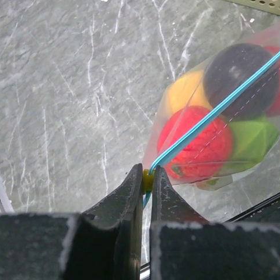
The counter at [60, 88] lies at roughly 46 centimeters from the camera.
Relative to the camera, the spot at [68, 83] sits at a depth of 46 centimeters.
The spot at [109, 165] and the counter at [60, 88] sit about 17 centimeters from each other.
